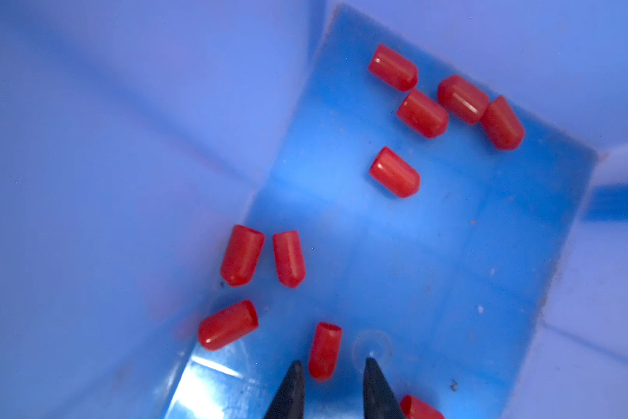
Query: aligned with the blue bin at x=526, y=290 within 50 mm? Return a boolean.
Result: false
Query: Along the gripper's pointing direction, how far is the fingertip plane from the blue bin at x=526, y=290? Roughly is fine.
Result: 1 in
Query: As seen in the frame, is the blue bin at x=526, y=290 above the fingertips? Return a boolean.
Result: true
